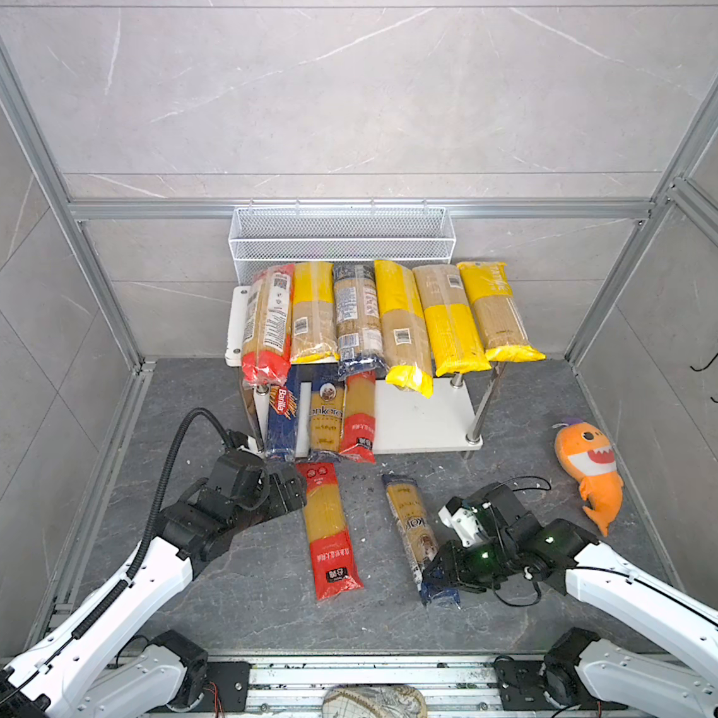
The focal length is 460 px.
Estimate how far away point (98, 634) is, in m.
0.44
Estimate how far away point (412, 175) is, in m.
0.90
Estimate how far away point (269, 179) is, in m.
0.90
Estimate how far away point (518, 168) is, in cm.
89.1
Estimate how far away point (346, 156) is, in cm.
87.0
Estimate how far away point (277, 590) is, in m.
0.85
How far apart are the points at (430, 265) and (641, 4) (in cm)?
48.7
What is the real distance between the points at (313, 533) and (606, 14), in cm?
99.7
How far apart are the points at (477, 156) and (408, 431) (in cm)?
55.8
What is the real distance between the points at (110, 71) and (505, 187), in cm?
74.2
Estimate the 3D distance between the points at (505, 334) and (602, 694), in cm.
51.5
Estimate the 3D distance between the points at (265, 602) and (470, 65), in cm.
98.8
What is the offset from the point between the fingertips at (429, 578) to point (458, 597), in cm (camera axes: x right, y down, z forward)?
3.8, 1.5, -3.9
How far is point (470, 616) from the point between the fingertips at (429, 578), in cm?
12.0
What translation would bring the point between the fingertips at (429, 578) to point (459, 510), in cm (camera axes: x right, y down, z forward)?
4.4, -12.1, -2.3
